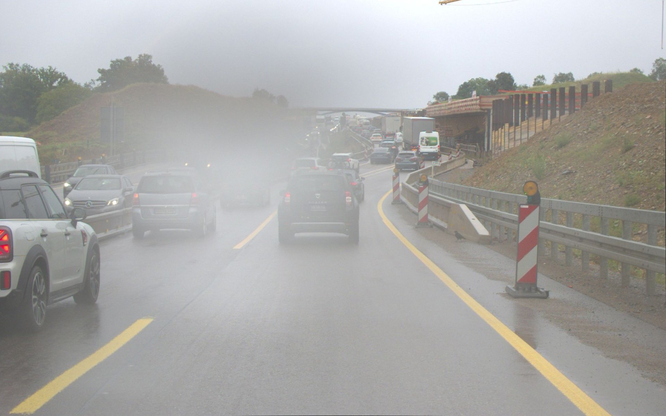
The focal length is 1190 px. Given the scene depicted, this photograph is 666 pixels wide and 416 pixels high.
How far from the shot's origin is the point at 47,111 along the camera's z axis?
421 inches

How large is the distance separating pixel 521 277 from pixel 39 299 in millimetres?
6912

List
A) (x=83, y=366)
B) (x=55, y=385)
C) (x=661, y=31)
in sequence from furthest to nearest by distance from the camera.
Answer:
(x=661, y=31)
(x=83, y=366)
(x=55, y=385)

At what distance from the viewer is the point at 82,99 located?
35.5 ft

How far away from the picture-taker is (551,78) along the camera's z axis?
1530 centimetres

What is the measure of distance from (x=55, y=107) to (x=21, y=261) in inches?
56.1

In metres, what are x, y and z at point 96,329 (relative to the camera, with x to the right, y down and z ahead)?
(-2.13, 1.13, 10.80)

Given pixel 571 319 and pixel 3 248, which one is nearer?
pixel 3 248

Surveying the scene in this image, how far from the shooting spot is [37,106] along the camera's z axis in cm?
1060

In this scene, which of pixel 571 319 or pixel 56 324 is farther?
pixel 571 319

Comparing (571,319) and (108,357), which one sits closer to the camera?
(108,357)

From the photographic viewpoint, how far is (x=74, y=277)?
35.4 ft

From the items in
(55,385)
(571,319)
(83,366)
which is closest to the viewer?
(55,385)

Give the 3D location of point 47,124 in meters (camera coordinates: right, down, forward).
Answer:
(-2.59, -0.72, 10.82)

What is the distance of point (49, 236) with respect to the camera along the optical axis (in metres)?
12.0

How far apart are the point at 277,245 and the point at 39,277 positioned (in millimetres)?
14965

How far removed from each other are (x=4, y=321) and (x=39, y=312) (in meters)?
0.31

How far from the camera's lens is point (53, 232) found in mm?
10625

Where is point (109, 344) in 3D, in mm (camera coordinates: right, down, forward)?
(-2045, 1290, 10961)

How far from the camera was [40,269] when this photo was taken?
11.1 metres

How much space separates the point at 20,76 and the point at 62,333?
7.61ft

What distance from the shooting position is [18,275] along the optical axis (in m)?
10.7

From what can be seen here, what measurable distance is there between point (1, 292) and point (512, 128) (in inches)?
289
